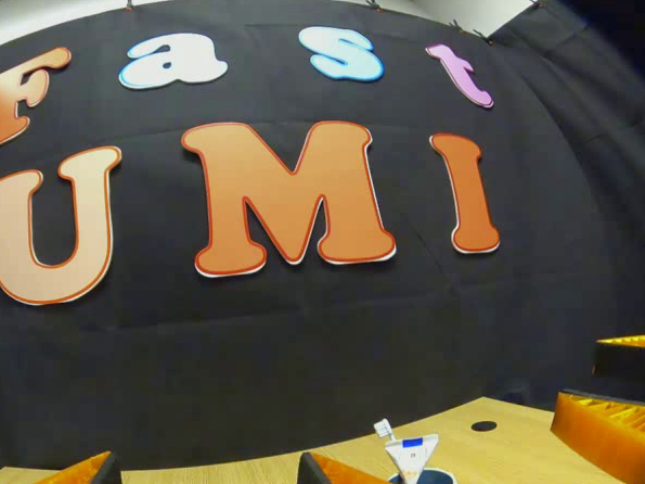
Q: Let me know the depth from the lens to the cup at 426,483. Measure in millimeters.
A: Somewhere near 282mm.
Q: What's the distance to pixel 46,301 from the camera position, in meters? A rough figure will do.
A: I'd say 0.46m.
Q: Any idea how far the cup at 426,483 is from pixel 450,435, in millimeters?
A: It's about 328mm.
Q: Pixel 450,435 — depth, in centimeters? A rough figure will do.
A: Depth: 55cm.
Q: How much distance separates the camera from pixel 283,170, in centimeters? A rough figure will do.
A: Pixel 283,170 sits about 67cm away.
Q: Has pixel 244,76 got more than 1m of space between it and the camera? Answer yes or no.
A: No
